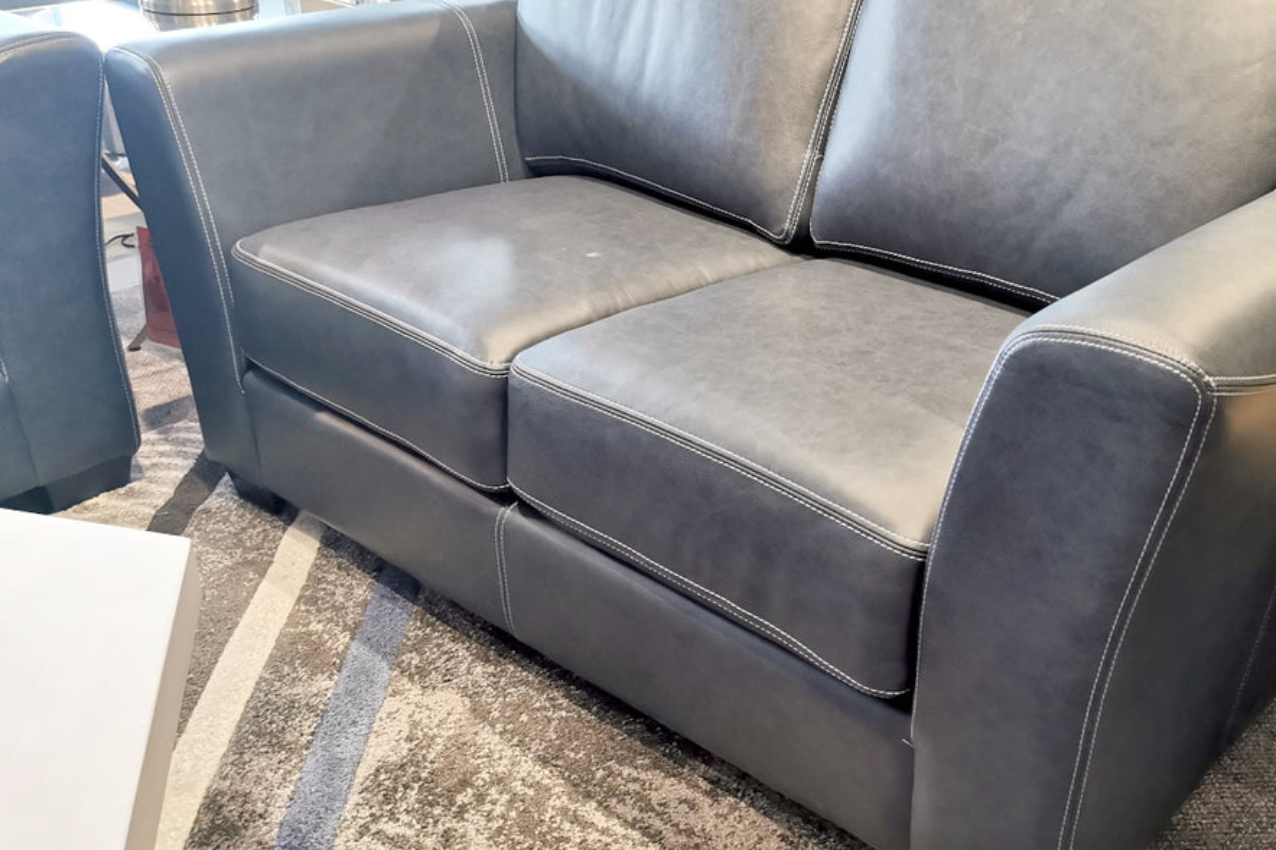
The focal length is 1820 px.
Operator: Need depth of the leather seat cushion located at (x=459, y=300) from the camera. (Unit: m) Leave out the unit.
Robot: 1.73
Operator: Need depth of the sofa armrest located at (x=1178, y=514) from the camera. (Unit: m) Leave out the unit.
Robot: 1.28
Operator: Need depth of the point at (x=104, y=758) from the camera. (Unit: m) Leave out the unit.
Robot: 1.16
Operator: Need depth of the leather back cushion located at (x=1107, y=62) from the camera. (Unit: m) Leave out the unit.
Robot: 1.66
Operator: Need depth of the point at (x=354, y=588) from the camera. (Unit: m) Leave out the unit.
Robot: 1.95
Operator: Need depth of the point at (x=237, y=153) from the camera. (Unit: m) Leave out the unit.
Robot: 1.90
